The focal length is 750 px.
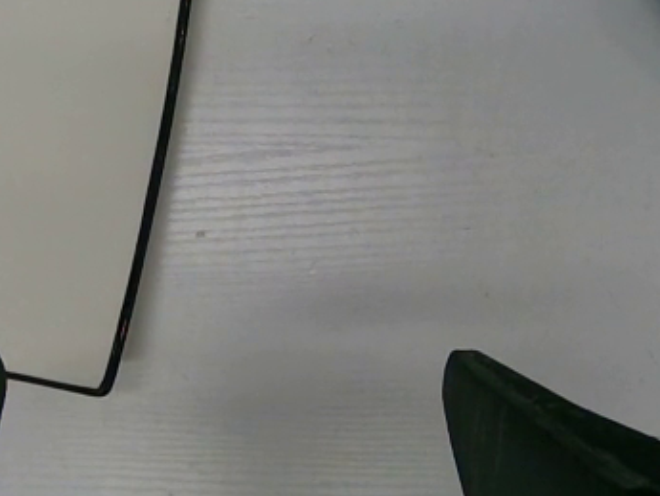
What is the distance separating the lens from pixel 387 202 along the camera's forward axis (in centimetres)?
29.3

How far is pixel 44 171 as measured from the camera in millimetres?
286

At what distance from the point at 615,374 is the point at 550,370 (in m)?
0.03

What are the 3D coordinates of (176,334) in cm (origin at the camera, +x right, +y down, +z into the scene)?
(-6.0, 3.4, 28.9)

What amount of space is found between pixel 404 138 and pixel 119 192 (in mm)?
112

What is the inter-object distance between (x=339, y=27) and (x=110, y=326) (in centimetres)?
14.6

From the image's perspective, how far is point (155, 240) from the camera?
0.947 feet

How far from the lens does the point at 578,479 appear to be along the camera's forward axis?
9.2 centimetres

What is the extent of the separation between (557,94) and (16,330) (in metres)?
0.23

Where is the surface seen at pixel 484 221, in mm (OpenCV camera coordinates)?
(59, -10, 295)

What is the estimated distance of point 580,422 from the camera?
10.4cm

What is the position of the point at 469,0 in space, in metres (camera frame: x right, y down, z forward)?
(0.053, -0.094, 0.295)

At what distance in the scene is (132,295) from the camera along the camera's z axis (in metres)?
0.29

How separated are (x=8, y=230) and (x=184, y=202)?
0.07 meters

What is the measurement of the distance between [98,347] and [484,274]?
0.15m

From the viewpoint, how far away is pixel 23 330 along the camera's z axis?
28.5 cm

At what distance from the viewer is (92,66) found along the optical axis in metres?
0.29

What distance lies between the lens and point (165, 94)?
0.944 ft
